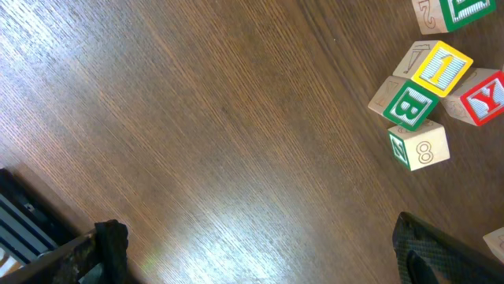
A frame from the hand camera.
<question>Wider than 17 mm? I mean the green block located at column 413, row 102.
a) Yes b) No</question>
<answer>a</answer>
